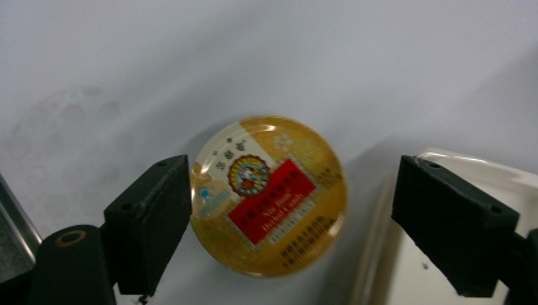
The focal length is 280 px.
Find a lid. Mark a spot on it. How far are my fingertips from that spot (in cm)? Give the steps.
Where the fingertips would meet: at (292, 170), depth ≈ 11.4 cm
Lid: at (269, 192), depth ≈ 12.0 cm
Ahead = object depth - fingertip depth = 12.0 - 11.4 = 0.6 cm
Right of the fingertips ≈ -0.9 cm
Down from the fingertips ≈ 1.0 cm
Total distance = √(ahead² + right² + down²) = √(0.6² + (-0.9)² + 1.0²) = 1.5 cm
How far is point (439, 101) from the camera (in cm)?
15.0
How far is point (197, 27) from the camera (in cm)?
14.9
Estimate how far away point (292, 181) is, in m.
0.121
